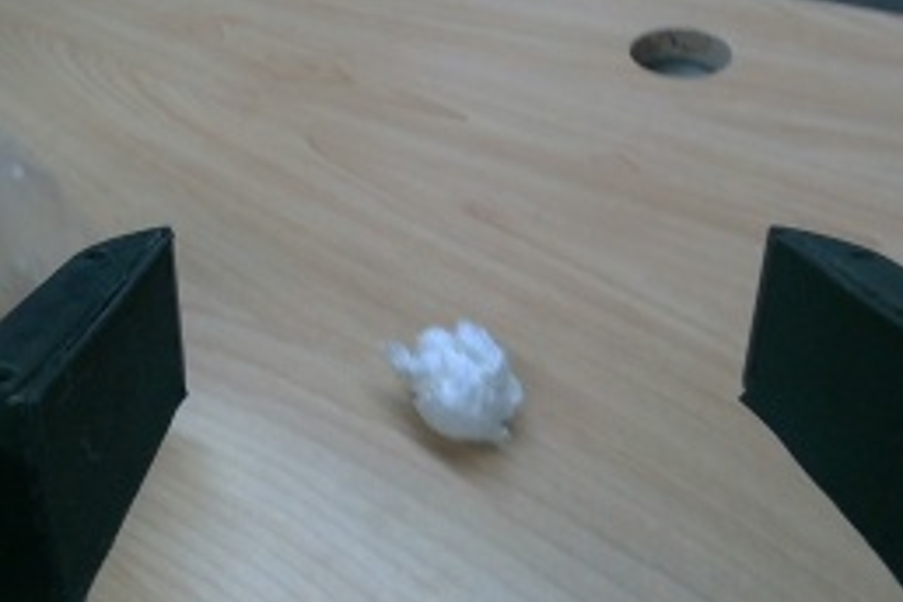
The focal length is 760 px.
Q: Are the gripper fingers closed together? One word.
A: No
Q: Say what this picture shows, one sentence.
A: A small crumpled white wad sits on a light wood-grain surface between two dark gripper fingers.
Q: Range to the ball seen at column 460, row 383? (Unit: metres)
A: Around 0.218 m.
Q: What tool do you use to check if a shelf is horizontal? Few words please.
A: A spirit level
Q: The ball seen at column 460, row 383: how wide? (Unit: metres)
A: Around 0.029 m.
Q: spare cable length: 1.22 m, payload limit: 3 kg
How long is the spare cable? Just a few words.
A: 1.22 m
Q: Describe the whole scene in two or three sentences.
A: Two dark gripper fingers come in from the left and right edges over a light wood-grain surface. A small, lumpy white wad lies between them, nearer the bottom of the view. There's a round hole in the surface toward the upper right, and something pale and blurry at the left edge.
